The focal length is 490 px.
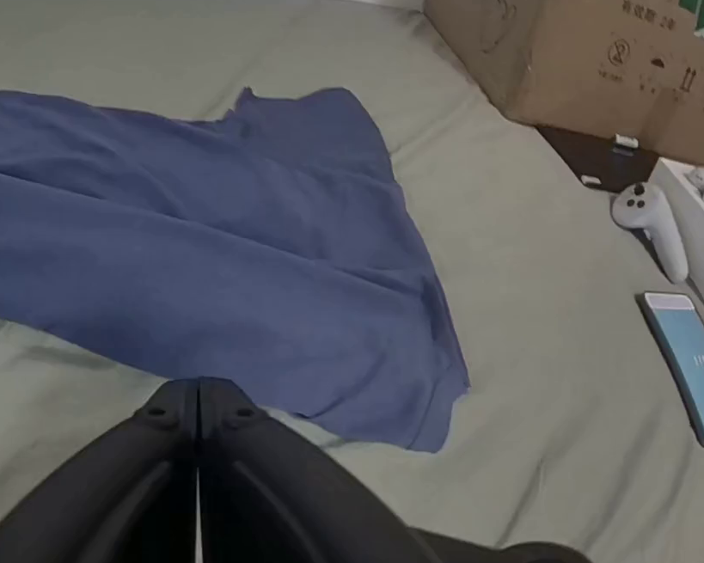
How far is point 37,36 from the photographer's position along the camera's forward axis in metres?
0.61

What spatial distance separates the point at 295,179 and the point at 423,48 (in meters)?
0.57

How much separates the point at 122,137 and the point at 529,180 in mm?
457

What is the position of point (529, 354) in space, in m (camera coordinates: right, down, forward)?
(0.139, 0.059, 0.371)

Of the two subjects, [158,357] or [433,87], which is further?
[433,87]

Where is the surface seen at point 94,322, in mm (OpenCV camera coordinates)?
(-155, 30, 271)

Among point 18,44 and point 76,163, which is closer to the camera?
point 76,163

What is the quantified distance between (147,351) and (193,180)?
0.619ft

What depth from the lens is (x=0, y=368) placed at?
0.25 m

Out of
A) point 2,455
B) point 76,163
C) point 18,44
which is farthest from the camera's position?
point 18,44

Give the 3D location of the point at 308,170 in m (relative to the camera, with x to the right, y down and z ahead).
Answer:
(-0.040, -0.105, 0.457)

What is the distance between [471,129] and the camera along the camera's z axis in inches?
24.74

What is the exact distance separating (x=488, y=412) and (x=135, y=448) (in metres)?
0.29

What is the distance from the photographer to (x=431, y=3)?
105.3cm

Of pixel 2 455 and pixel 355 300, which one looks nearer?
pixel 2 455

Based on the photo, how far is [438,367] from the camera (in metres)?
0.33

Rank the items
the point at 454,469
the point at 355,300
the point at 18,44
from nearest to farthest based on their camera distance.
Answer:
1. the point at 454,469
2. the point at 355,300
3. the point at 18,44

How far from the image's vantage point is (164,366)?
26.8 centimetres

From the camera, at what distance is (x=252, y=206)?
0.40 meters

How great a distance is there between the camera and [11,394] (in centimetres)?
23.9

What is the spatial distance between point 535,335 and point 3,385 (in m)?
0.38

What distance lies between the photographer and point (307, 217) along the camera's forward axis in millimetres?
405

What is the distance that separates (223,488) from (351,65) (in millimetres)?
723
